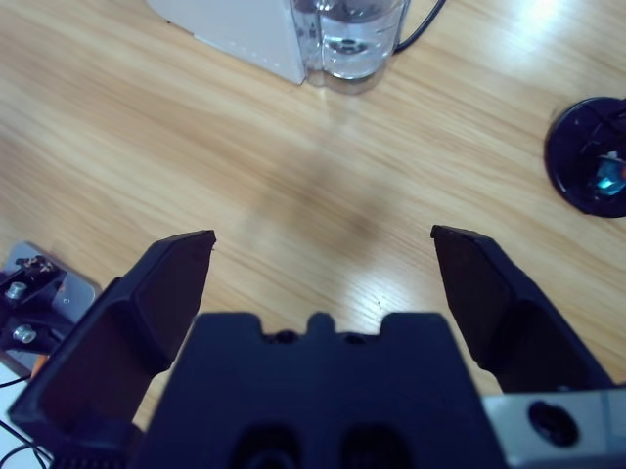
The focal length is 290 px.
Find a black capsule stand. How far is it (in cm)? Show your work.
Pixel: (592, 157)
Endpoints: (584, 100), (584, 213)
Size in pixels = 213 - 100 = 113 px
Physical size ≈ 10.1 cm
Depth = focal length · physical size / size in pixels = 290 · 10.1 / 113 = 25.9 cm
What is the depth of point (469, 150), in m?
0.27
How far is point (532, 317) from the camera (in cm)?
7.2
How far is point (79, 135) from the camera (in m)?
0.30
